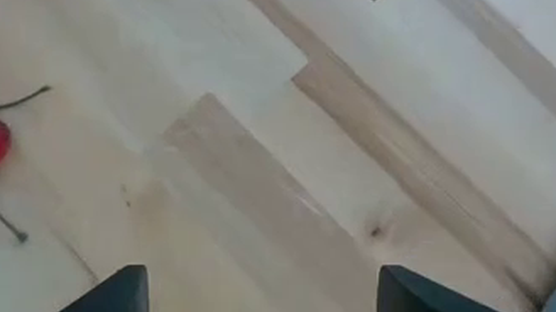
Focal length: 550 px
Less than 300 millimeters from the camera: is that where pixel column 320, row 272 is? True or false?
True.
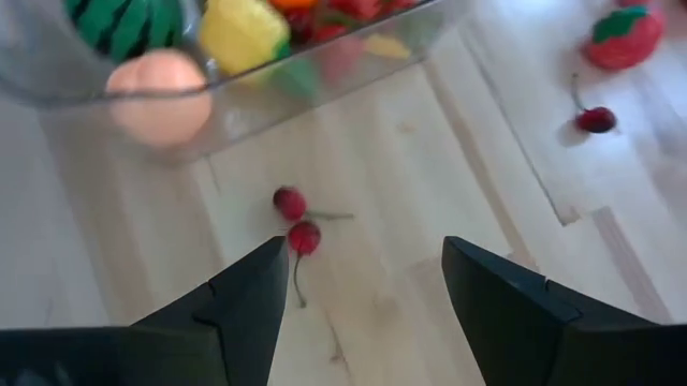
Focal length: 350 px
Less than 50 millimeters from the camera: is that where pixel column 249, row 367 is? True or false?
False.
